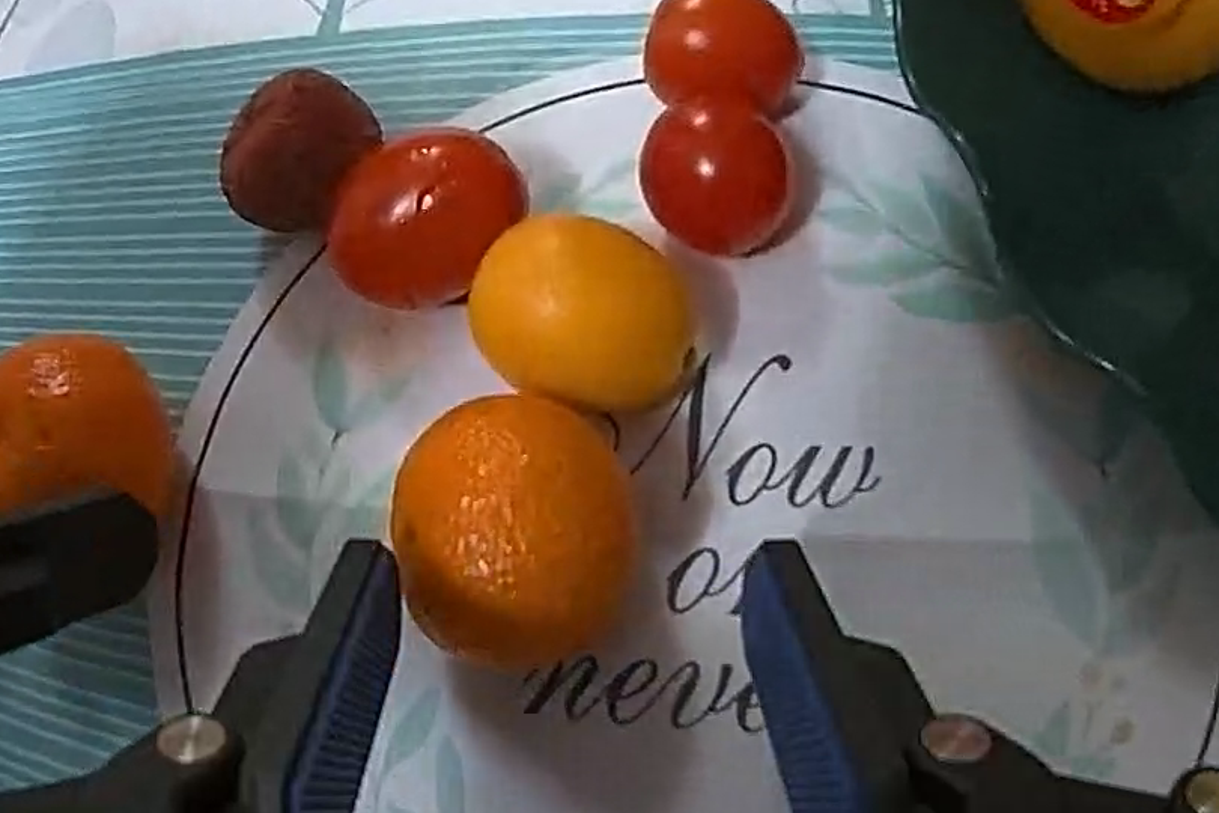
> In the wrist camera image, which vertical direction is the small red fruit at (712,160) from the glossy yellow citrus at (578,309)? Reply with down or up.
up
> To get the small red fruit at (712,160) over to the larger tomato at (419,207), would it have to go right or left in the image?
left
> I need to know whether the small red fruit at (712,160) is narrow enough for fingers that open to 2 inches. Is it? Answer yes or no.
yes
